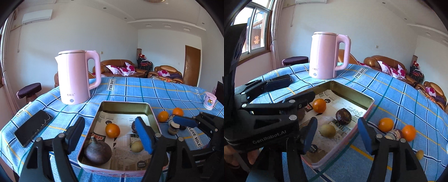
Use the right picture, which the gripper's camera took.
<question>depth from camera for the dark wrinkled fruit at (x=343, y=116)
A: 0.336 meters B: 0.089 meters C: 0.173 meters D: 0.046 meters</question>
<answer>C</answer>
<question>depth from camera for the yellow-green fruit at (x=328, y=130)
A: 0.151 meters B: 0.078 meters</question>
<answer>A</answer>
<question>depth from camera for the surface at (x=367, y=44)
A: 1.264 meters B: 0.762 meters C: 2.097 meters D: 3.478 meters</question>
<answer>C</answer>
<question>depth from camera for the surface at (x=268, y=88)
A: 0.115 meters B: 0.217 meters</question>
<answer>A</answer>
